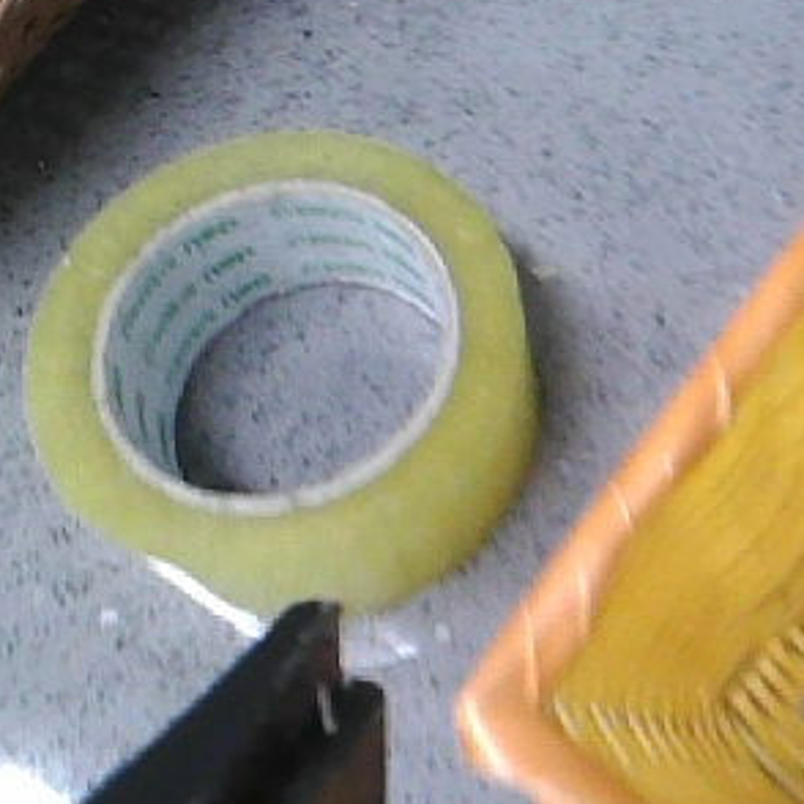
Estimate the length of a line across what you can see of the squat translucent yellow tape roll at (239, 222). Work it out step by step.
True span ~ 11.0 cm
Opposite edges: (27, 394), (526, 355)
Span in pixels = sqrt((526 - 27)**2 + (394 - 355)**2) = 501 px
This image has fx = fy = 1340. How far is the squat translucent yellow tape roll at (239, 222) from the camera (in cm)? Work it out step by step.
Distance = focal length * true span / span in pixels = 1340 * 11.0 / 501 = 29.4 cm
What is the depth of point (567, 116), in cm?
38.3
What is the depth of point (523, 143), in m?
0.379
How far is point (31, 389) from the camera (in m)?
0.299
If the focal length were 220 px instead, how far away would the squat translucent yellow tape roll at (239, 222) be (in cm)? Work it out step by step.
Distance = focal length * true span / span in pixels = 220 * 11.0 / 501 = 4.8 cm
